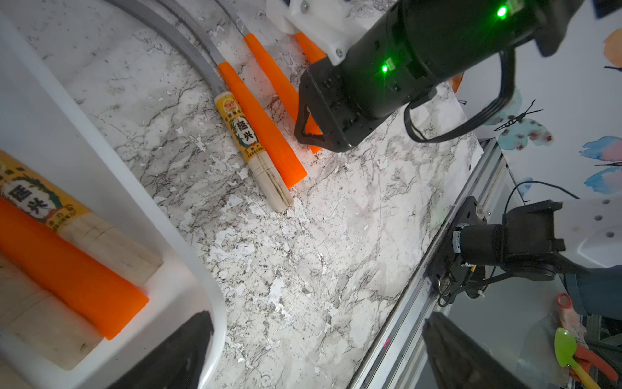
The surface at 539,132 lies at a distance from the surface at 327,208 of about 54.2 cm.
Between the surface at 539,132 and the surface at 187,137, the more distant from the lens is the surface at 539,132.
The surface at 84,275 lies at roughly 15.1 cm from the camera.
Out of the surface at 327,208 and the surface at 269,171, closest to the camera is the surface at 269,171.
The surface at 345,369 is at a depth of 26.4 cm.
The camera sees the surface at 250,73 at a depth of 26.0 cm.
